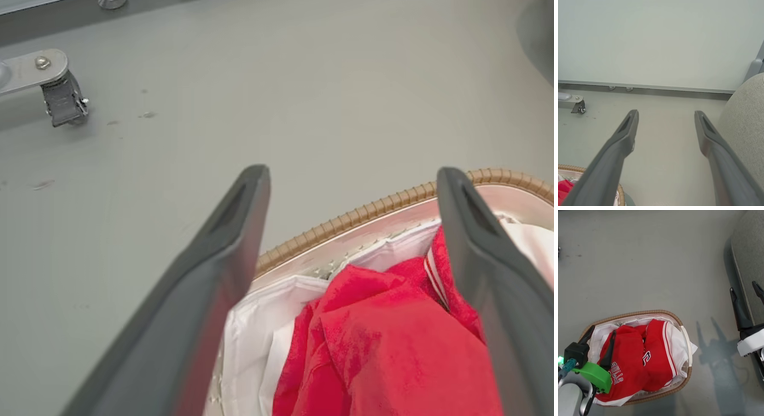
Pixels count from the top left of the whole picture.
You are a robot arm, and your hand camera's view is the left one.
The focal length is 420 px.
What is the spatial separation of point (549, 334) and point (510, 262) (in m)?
0.016

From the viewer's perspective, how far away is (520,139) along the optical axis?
469 millimetres

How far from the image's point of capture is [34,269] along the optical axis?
1.467ft

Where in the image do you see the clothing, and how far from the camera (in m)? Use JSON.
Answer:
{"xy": [383, 366], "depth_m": 0.224}

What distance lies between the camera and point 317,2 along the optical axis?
58.5 cm

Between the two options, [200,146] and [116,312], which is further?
[200,146]

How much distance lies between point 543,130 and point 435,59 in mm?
168

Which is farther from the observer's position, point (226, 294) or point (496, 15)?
point (496, 15)

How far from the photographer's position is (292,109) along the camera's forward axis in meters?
0.508

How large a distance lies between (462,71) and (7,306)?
1.877ft

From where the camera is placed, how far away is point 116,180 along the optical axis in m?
0.482

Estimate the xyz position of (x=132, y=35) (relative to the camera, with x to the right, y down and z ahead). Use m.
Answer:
(-0.195, -0.234, 0.573)

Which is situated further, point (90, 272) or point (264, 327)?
point (90, 272)

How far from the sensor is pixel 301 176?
469 millimetres

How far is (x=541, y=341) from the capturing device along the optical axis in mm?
64

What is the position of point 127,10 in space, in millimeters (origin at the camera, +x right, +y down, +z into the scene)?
(-211, -280, 594)

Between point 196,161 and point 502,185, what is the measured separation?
0.324 meters

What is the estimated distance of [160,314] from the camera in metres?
0.071
